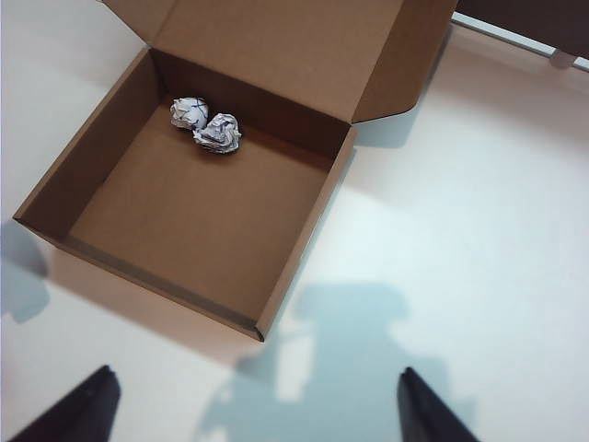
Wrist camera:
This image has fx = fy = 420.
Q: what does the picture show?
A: A gripper is over a white table with an open brown cardboard box that has two crumpled paper balls in its far corner.
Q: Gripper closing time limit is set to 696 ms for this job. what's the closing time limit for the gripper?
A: It's set to 696 ms.
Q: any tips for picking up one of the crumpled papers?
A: Come in from above with a light grip, and watch the box walls since the paper sits near a corner.
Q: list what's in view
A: An open cardboard box, two crumpled paper balls, two dark gripper tips, a white table and part of a dark object at the top right.
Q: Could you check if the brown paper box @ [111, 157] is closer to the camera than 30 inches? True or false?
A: True.
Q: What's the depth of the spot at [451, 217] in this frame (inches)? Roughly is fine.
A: 15
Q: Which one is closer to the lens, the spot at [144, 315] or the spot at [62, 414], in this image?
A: spot at [62, 414]
